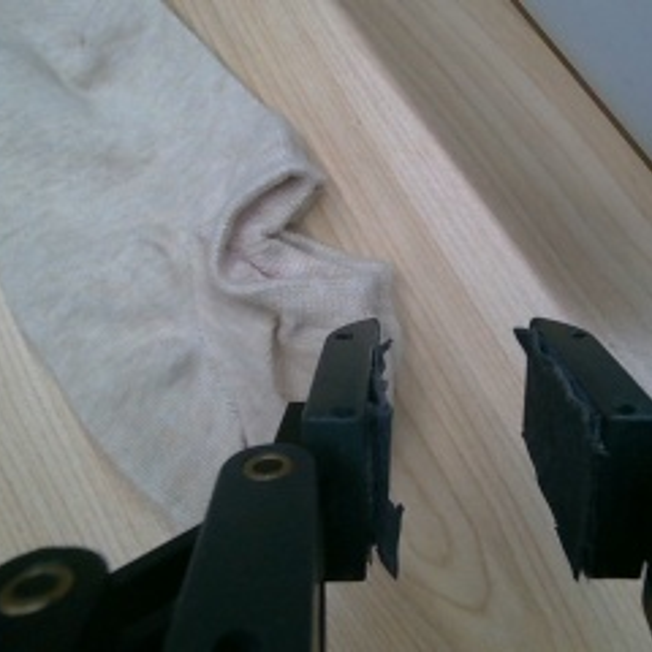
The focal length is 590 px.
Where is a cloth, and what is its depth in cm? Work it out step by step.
Position in the image: (139, 180)
Opposite edges: (9, 302), (280, 117)
Size in the image = sqrt((280 - 9)**2 + (302 - 117)**2) = 328 px
True size ~ 9.0 cm
Distance from the camera = focal length * true size / size in the image = 590 * 9.0 / 328 = 16.2 cm
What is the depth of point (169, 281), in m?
0.159
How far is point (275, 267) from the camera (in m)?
0.159
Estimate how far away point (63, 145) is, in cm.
16.9
